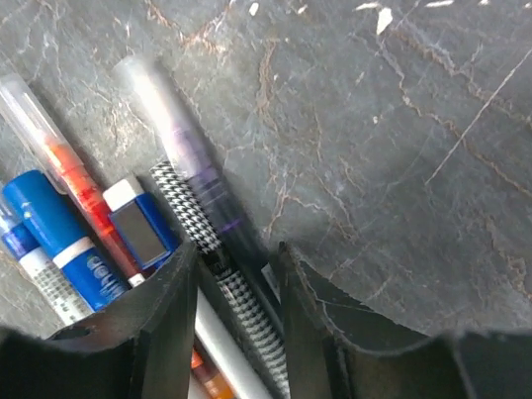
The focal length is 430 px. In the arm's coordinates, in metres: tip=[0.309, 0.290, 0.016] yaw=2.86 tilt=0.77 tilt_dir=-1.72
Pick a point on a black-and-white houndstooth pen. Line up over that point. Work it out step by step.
Black-and-white houndstooth pen: at (252, 318)
Spot straight below the gripper: (239, 249)
Offset right in the picture ≈ 0.005 m
Offset up in the picture ≈ -0.026 m
Picture right, in the arm's axes = (cos(yaw), sin(yaw)) = (cos(2.86), sin(2.86)) = (-0.961, 0.278)
Picture up, in the arm's axes = (-sin(yaw), cos(yaw)) = (-0.278, -0.961)
Move = offset right × picture right + offset up × picture up = 0.005 × (-0.961, 0.278) + (-0.026) × (-0.278, -0.961) = (0.002, 0.026) m
Goal = tip + move = (0.309, 0.290) + (0.002, 0.026) = (0.311, 0.316) m
Distance to move = √(0.002² + 0.026²) = 0.026 m
Lined up before the move (within 0.02 m)? 0.026 ≥ 0.02, so no
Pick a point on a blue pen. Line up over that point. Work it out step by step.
Blue pen: at (37, 202)
Spot straight below the gripper: (239, 249)
Offset right in the picture ≈ -0.071 m
Offset up in the picture ≈ 0.017 m
Picture right, in the arm's axes = (cos(yaw), sin(yaw)) = (cos(2.86), sin(2.86)) = (-0.961, 0.278)
Picture up, in the arm's axes = (-sin(yaw), cos(yaw)) = (-0.278, -0.961)
Move = offset right × picture right + offset up × picture up = -0.071 × (-0.961, 0.278) + 0.017 × (-0.278, -0.961) = (0.064, -0.036) m
Goal = tip + move = (0.309, 0.290) + (0.064, -0.036) = (0.373, 0.254) m
Distance to move = √(0.064² + (-0.036)²) = 0.073 m
Lined up before the move (within 0.02 m)? 0.073 ≥ 0.02, so no
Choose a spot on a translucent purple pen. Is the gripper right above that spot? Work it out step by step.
Translucent purple pen: at (141, 73)
Spot straight below the gripper: (239, 249)
Offset right in the picture ≈ -0.035 m
Offset up in the picture ≈ 0.062 m
Picture right, in the arm's axes = (cos(yaw), sin(yaw)) = (cos(2.86), sin(2.86)) = (-0.961, 0.278)
Picture up, in the arm's axes = (-sin(yaw), cos(yaw)) = (-0.278, -0.961)
Move = offset right × picture right + offset up × picture up = -0.035 × (-0.961, 0.278) + 0.062 × (-0.278, -0.961) = (0.016, -0.069) m
Goal = tip + move = (0.309, 0.290) + (0.016, -0.069) = (0.325, 0.221) m
Distance to move = √(0.016² + (-0.069)²) = 0.071 m
Lined up (within 0.02 m)? 0.071 ≥ 0.02, so no
